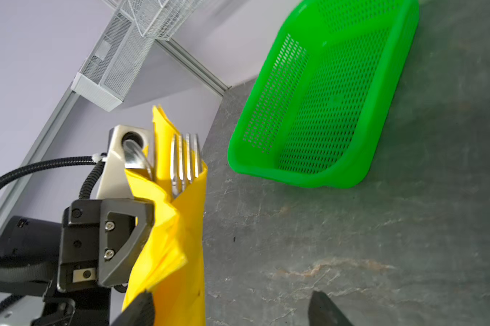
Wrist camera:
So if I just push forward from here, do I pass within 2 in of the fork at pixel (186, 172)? Yes.
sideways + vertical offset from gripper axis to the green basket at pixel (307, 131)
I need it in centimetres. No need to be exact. It's 15 cm to the right and 7 cm down.
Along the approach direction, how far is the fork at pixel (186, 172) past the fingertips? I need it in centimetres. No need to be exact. 9 cm.
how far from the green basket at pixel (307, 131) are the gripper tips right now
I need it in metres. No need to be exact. Estimated at 0.42 m.
